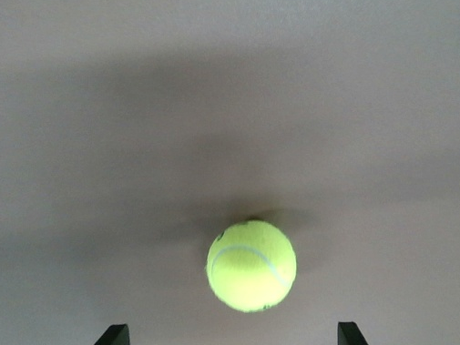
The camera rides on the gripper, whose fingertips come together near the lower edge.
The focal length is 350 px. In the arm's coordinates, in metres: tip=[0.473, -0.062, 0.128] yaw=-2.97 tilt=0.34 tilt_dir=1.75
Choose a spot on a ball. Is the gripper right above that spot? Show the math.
Ball: at (251, 266)
Where the gripper would land: (241, 201)
Error right in the image ≈ 0.009 m
Error up in the image ≈ -0.027 m
Image right, in the arm's axes = (cos(yaw), sin(yaw)) = (cos(-2.97), sin(-2.97)) = (-0.985, -0.171)
Image up, in the arm's axes = (-sin(yaw), cos(yaw)) = (0.171, -0.985)
Move = error right × image right + error up × image up = 0.009 × (-0.985, -0.171) + (-0.027) × (0.171, -0.985) = (-0.013, 0.025) m
Target = tip + move = (0.473, -0.062) + (-0.013, 0.025) = (0.460, -0.037) m
Length of the move = √((-0.013)² + 0.025²) = 0.028 m
Lined up (within 0.02 m)? 0.028 ≥ 0.02, so no
